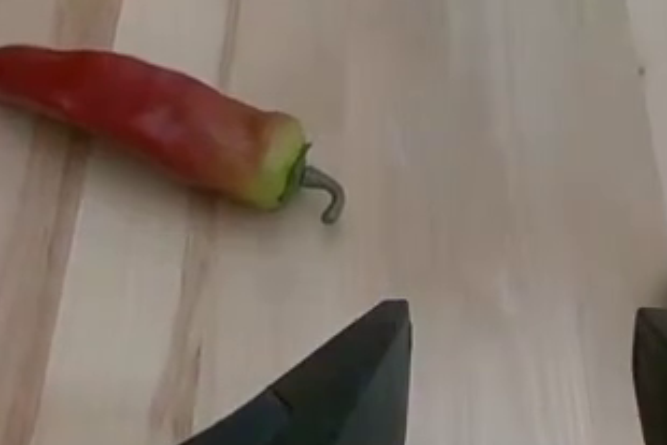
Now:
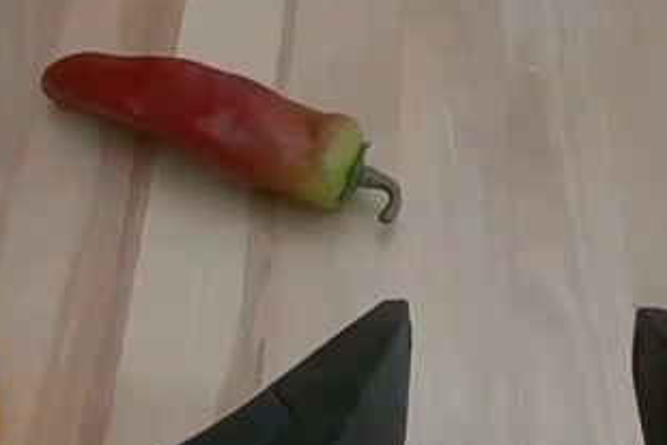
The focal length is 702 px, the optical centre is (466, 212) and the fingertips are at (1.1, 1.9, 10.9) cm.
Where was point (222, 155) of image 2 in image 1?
[159, 153]
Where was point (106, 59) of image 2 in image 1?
[37, 52]
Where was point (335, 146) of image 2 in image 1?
[276, 146]
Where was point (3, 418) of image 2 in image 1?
out of view
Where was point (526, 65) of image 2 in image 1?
[472, 66]
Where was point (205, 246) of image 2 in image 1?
[140, 245]
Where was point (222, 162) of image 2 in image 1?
[159, 160]
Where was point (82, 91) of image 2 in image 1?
[11, 84]
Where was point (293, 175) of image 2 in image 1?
[233, 174]
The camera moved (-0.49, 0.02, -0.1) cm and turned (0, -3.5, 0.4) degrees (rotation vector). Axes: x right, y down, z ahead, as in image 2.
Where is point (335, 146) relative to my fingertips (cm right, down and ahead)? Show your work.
Same point in image 1: (276, 146)
Lens distortion: small
With the camera's turn undone = (276, 146) rotated by (0, 3.5, -0.4) degrees = (321, 148)
Disparity in x = 321 - 335 = -14 px
Pixels from centre = 321 - 466 = -145 px
Depth = (focal length × move right - pixels from centre × move ahead) / disparity = (702 × (-0.49) - (-145) × (-0.1)) / (-14) = (-343.98 - 14.5) / (-14) = -358.48 / (-14) = 25.6 cm
Right of the camera = (x - centre x) × depth / focal length = (335 - 466) × 25.6 / 702 = -4.8 cm
Down from the camera = (y - centre y) × depth / focal length = (146 - 212) × 25.6 / 702 = -2.4 cm
Offset = (right, down, depth) - fingertips = (-4.8, -2.4, 25.6) - (1.1, 1.9, 10.9) = (-5.9, -4.3, 14.7) cm
Between the fingers? no
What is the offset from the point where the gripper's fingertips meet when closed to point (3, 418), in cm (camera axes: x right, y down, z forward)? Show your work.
Same point in image 1: out of view, so can't triangulate
Estimated depth ≈ 22.0 cm
Right of the camera ≈ -14.7 cm
Down from the camera ≈ 6.5 cm
Offset = (right, down, depth) - fingertips = (-14.7, 6.5, 22.0) - (1.1, 1.9, 10.9) = (-15.8, 4.6, 11.1) cm
Between the fingers? no
